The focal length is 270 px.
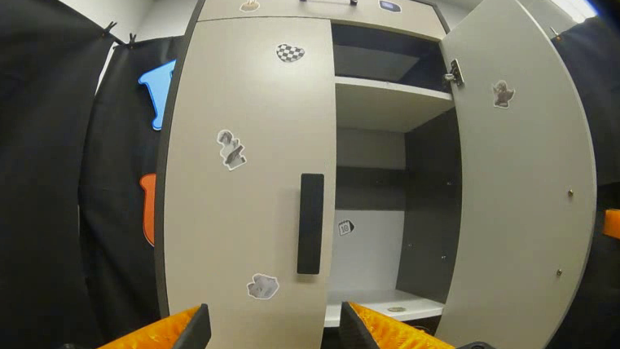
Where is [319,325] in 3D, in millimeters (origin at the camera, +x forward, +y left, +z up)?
(319, -20, -247)

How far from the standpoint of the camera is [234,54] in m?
0.357

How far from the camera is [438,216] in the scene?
0.476 m

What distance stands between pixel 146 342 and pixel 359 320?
106 millimetres

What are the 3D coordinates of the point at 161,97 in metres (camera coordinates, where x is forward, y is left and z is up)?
(0.778, 0.511, 0.323)

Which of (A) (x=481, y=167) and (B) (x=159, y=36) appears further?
(B) (x=159, y=36)

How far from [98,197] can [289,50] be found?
0.742 meters

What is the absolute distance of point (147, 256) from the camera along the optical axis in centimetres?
64.1

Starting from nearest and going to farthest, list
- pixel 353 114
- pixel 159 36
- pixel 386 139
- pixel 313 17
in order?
pixel 313 17 < pixel 353 114 < pixel 386 139 < pixel 159 36

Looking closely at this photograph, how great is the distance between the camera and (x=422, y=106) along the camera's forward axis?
45.4 centimetres

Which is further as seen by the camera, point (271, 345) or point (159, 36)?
point (159, 36)

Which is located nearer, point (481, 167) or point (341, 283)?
point (481, 167)

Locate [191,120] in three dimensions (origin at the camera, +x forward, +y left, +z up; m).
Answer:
(0.337, 0.167, 0.091)

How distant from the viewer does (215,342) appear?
0.978 feet

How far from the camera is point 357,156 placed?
65.0 cm

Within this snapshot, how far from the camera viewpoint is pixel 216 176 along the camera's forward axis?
13.04 inches

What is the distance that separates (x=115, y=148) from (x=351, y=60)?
2.520 ft

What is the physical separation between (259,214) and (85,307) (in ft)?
2.438

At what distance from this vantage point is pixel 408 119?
1.792ft

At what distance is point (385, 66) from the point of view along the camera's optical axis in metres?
0.564

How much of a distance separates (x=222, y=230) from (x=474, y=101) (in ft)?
1.442

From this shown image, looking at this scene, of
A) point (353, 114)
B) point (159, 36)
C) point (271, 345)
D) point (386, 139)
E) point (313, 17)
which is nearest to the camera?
point (271, 345)

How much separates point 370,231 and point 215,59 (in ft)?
1.810
